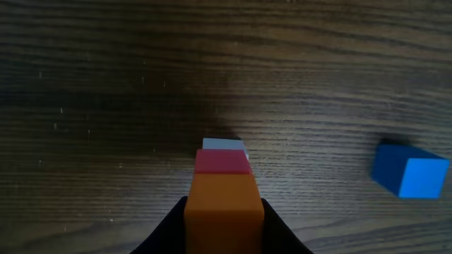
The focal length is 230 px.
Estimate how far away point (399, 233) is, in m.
0.18
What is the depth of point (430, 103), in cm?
15.3
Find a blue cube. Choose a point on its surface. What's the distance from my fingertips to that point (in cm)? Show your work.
Where the fingertips would meet: at (221, 212), depth ~ 9.6 cm
Blue cube: at (410, 170), depth ~ 13.4 cm
Forward = object depth - fingertip depth = 13.4 - 9.6 = 3.8 cm
Right of the fingertips ~ 11.2 cm
Down from the fingertips ~ -1.0 cm
Straight-line distance = sqrt(forward**2 + right**2 + down**2) = sqrt(3.8**2 + 11.2**2 + (-1.0)**2) = 11.9 cm
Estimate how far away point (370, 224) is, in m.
0.17
